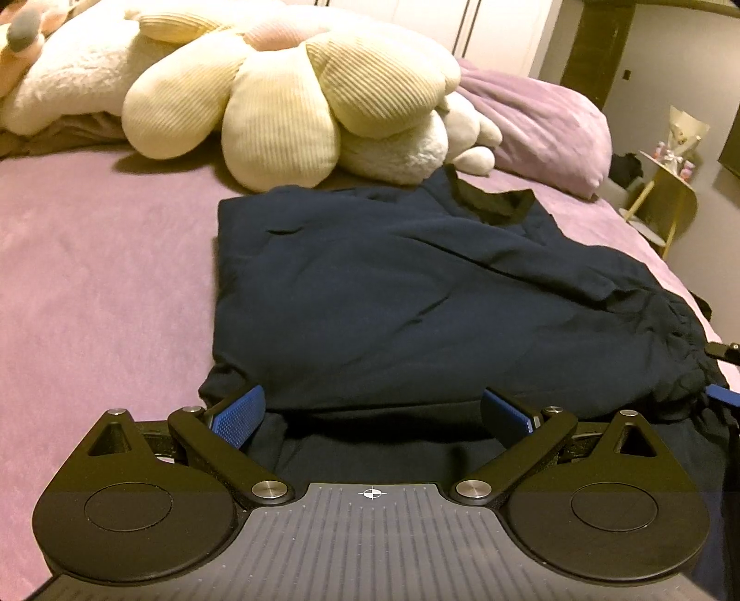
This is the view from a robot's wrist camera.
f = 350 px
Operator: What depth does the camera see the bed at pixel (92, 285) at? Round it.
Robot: The estimated depth of the bed at pixel (92, 285) from the camera is 22cm.
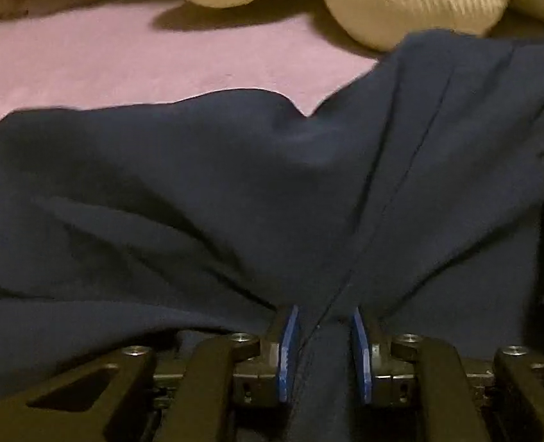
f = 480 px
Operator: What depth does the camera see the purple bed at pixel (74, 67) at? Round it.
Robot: The estimated depth of the purple bed at pixel (74, 67) from the camera is 40cm.
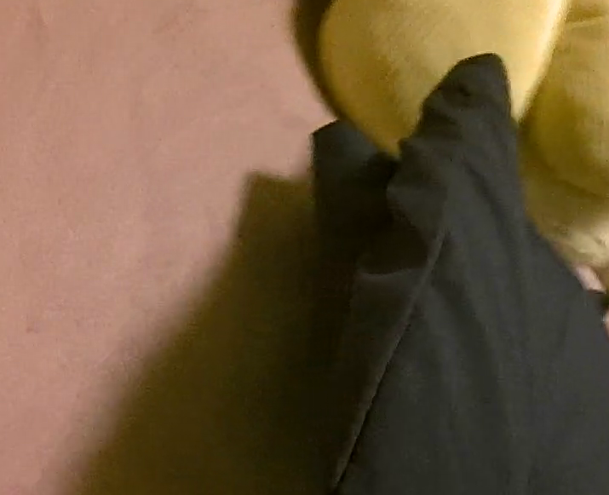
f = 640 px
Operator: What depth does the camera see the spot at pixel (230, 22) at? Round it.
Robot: The estimated depth of the spot at pixel (230, 22) from the camera is 35cm.
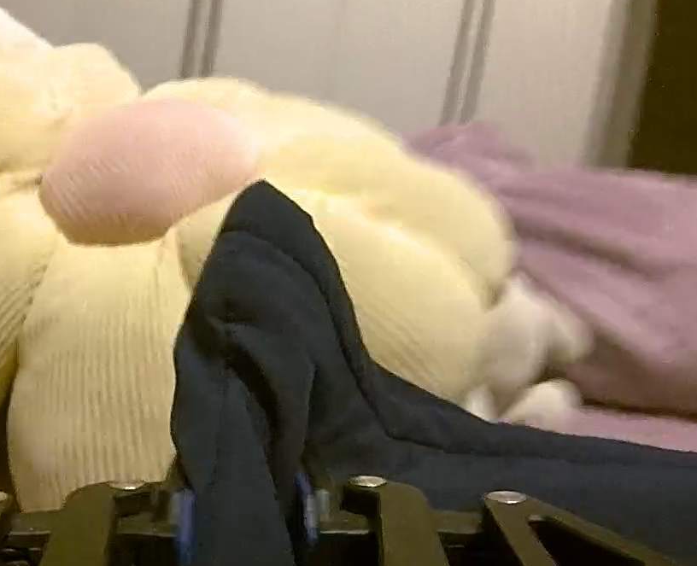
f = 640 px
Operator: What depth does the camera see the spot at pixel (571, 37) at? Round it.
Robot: The estimated depth of the spot at pixel (571, 37) from the camera is 183cm.
